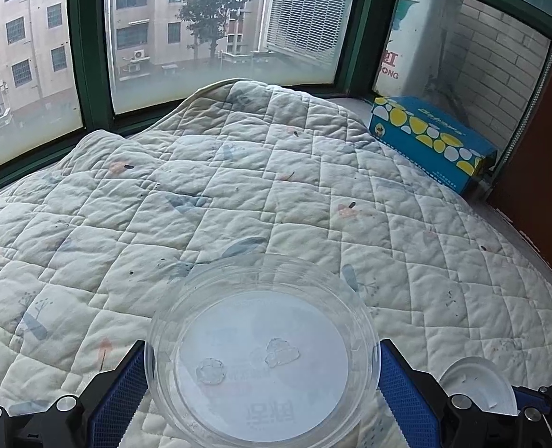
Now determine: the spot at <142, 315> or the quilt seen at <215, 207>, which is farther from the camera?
quilt seen at <215, 207>
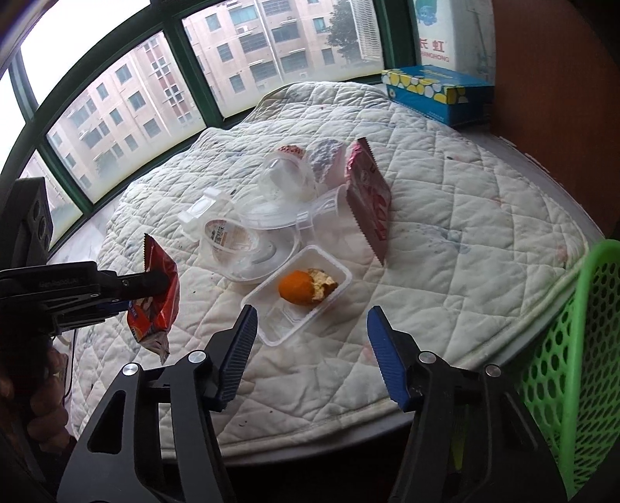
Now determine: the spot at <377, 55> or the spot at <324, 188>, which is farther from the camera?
spot at <377, 55>
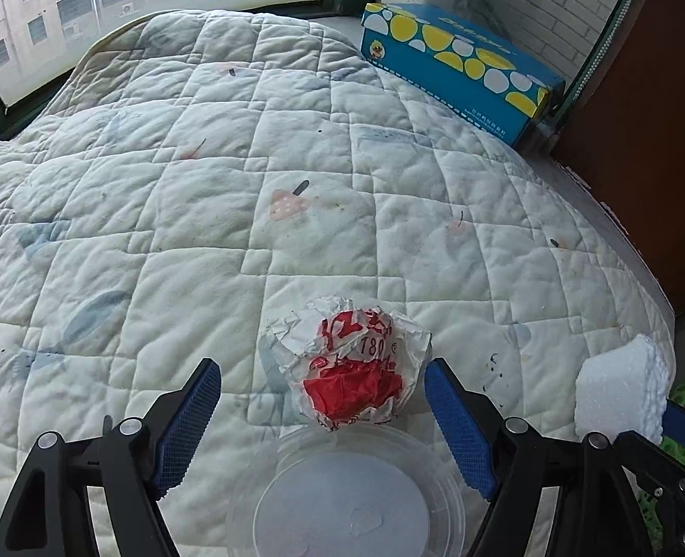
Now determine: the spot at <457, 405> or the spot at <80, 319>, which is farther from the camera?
spot at <80, 319>
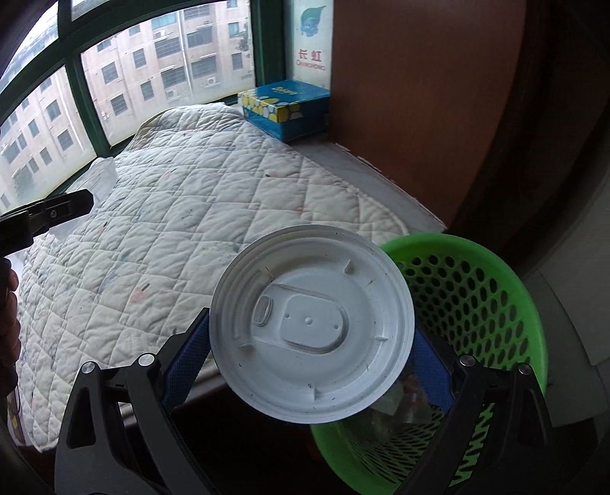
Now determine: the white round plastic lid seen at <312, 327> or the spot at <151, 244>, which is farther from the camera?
spot at <151, 244>
